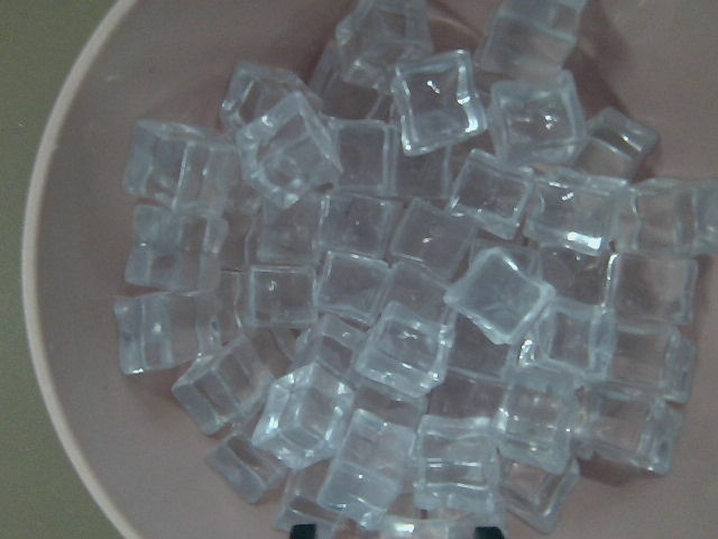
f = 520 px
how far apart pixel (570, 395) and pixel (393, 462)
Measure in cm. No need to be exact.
~6 cm
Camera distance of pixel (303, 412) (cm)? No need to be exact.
~16 cm
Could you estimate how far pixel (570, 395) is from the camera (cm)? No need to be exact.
~16 cm
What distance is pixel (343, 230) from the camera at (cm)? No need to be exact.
~16 cm
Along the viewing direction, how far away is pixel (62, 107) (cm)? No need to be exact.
~12 cm
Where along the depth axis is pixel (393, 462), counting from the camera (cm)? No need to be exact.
~16 cm
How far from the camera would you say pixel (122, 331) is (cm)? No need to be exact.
~15 cm
